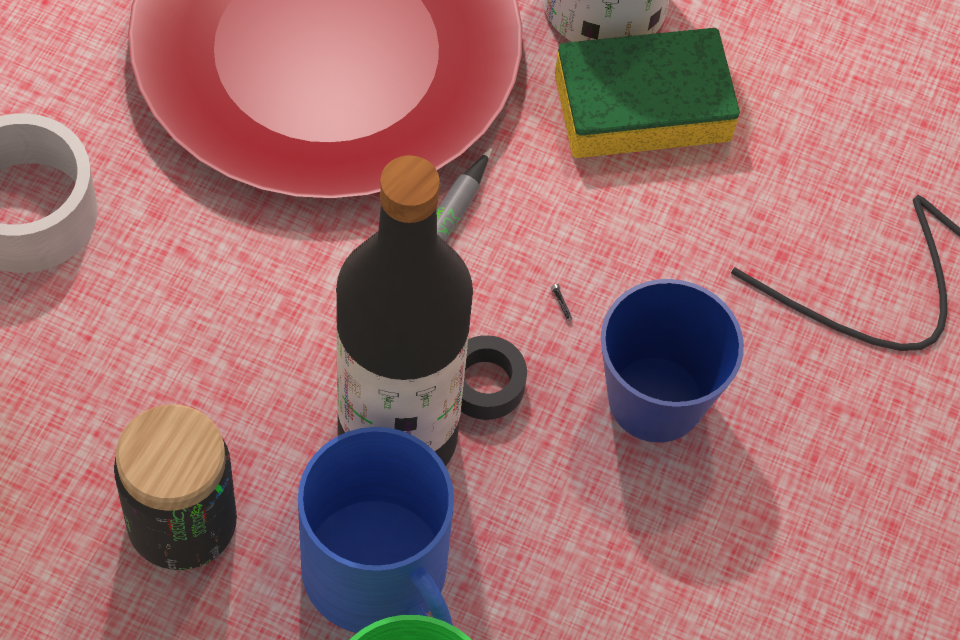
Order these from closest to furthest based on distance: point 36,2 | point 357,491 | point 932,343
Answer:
point 357,491
point 932,343
point 36,2

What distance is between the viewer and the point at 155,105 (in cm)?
144.5

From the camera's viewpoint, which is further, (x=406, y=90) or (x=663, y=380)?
(x=406, y=90)

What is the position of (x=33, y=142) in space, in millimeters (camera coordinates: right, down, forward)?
(-293, -117, 1423)

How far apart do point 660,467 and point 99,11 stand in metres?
0.51

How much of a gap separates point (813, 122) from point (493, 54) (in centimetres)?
22.6

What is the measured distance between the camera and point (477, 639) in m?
1.31

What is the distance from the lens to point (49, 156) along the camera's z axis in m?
1.44

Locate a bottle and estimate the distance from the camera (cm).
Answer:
(404,317), 117.2 cm

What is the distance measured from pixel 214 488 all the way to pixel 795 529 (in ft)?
1.20

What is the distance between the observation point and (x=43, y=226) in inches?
53.89

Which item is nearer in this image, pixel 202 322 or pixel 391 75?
pixel 202 322

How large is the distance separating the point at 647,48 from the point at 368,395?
36.9 cm

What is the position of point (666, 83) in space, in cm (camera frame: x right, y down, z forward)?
(12.6, -16.0, 146.2)

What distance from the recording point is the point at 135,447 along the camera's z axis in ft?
4.07

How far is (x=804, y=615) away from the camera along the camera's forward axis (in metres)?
1.32

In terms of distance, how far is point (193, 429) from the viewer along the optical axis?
1.25m

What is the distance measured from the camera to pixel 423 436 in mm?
1290
